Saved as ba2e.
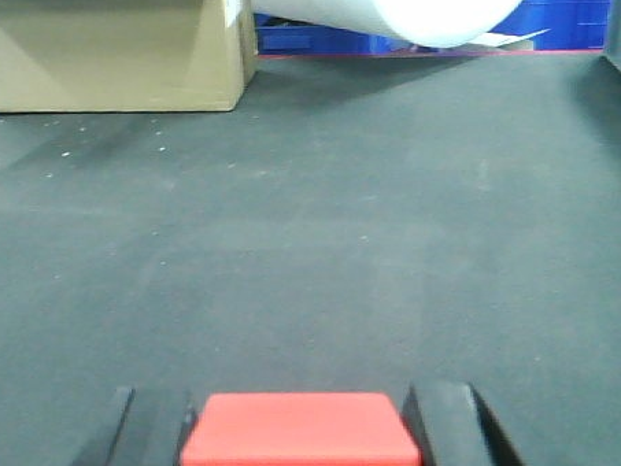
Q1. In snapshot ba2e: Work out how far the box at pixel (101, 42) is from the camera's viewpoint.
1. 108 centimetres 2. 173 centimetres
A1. 1

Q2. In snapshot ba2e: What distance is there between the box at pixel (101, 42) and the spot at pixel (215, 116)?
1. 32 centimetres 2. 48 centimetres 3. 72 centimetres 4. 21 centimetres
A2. 4

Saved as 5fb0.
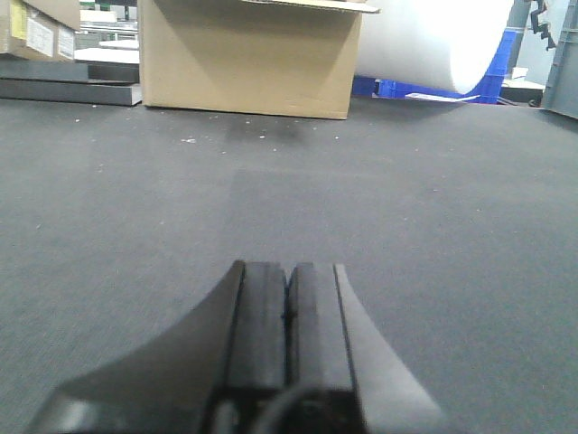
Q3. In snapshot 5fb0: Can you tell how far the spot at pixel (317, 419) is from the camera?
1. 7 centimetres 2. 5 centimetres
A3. 1

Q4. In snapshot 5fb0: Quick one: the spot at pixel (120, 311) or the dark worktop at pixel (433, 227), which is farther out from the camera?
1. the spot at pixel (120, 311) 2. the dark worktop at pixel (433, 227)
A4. 2

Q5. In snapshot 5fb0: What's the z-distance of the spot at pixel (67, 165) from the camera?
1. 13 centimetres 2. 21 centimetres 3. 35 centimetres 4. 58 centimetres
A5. 4

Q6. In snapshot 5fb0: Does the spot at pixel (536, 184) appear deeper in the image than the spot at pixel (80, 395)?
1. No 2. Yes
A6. 2

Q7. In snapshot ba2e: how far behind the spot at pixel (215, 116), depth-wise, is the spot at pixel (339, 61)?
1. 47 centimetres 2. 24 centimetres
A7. 2

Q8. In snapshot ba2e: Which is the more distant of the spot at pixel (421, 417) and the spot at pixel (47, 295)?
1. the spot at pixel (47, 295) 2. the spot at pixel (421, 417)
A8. 1

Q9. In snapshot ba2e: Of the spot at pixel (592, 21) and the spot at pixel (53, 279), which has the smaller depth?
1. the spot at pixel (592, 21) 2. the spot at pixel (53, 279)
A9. 2

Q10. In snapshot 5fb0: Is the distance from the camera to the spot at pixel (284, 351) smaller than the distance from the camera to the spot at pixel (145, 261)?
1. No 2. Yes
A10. 2

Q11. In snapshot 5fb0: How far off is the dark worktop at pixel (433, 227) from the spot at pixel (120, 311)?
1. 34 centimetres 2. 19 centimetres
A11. 1

